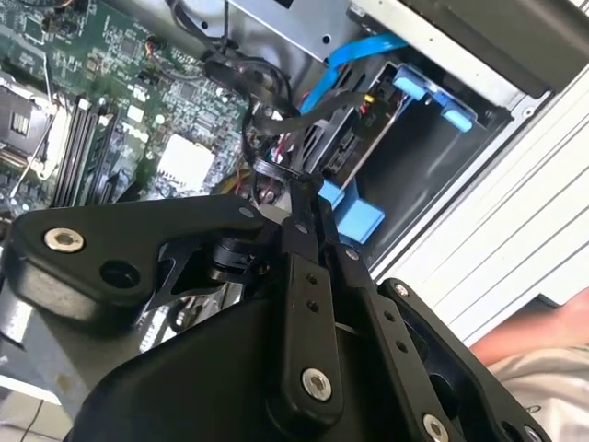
Find the distance between the point at (329, 344) and the camera. (in meters) A rough figure will do.
=> 0.08 metres
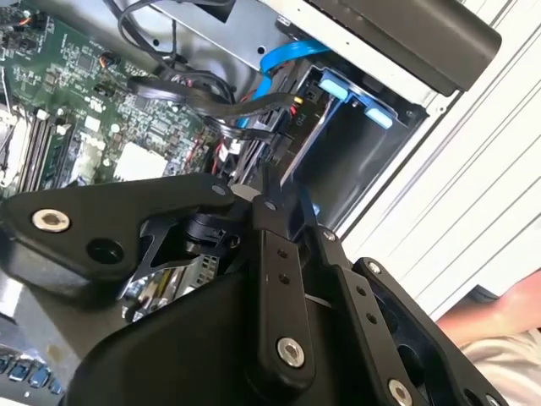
Find the distance between the point at (96, 297) and the camera. (in meters) A rough figure will do.
=> 0.07 metres
